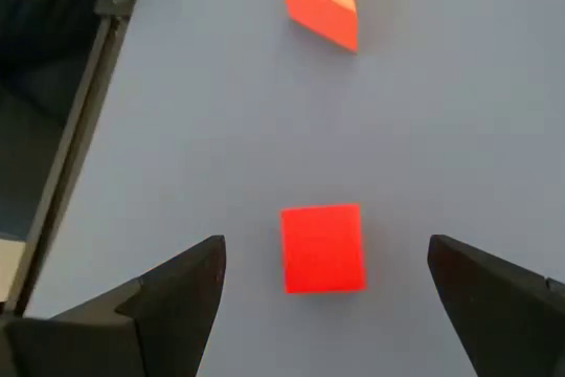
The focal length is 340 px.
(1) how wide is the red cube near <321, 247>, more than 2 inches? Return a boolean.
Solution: False
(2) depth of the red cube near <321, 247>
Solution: About 0.126 meters
